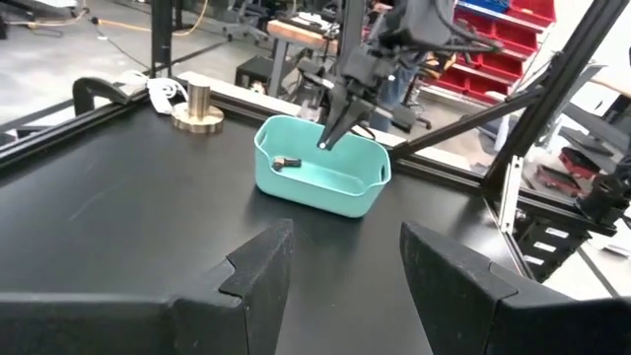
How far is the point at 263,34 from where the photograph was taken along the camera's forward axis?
459.0 cm

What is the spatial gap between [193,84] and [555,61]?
2.407ft

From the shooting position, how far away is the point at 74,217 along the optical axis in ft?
1.28

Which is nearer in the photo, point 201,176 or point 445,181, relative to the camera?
point 201,176

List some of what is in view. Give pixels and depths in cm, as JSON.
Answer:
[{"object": "battery", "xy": [287, 161], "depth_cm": 61.6}]

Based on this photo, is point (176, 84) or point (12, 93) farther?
point (12, 93)

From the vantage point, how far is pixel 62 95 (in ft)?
7.83

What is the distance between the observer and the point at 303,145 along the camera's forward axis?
0.64 metres

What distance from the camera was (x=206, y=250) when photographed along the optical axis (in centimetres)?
40.4

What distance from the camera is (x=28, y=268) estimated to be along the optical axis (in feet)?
1.05

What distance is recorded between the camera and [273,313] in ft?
0.26

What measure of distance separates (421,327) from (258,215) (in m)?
0.27

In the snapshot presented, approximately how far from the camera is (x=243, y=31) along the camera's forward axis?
4.66 m

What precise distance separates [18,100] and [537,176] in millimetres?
4950

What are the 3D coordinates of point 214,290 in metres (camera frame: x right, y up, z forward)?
(-0.020, -0.021, 0.060)

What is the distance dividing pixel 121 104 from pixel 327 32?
191.5 cm

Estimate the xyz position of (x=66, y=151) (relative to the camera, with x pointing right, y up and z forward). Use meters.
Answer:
(-0.396, 0.048, 0.495)

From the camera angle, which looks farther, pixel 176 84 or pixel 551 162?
pixel 551 162
